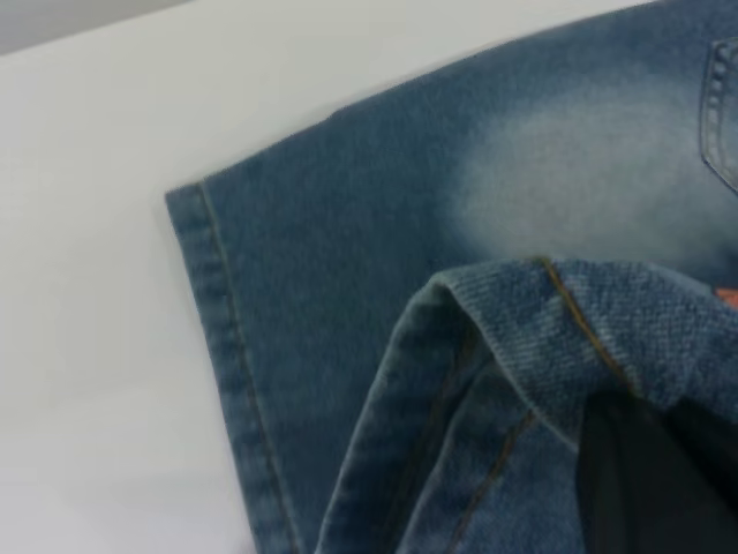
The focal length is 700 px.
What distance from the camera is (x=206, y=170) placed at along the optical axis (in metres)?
0.33

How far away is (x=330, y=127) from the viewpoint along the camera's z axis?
0.33 m

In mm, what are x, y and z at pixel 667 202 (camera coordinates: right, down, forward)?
(131, -38, 322)

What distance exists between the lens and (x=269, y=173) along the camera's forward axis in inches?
12.88

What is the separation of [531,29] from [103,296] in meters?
0.24

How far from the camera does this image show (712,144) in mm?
331

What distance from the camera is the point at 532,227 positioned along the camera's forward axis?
31.7 cm

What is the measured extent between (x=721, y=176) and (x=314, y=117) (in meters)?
0.19

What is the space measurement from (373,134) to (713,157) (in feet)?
0.52

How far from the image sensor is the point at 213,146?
0.34 m

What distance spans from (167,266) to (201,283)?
0.02m

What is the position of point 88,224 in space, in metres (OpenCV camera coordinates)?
(-0.130, -0.028, 0.322)

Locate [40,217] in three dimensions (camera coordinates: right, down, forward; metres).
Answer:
(-0.152, -0.031, 0.322)

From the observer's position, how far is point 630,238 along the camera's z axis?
31.6cm

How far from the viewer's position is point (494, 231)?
31.6cm

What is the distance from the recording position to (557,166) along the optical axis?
1.068 feet

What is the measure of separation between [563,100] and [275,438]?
0.20 m

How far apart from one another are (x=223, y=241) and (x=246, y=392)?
70 millimetres
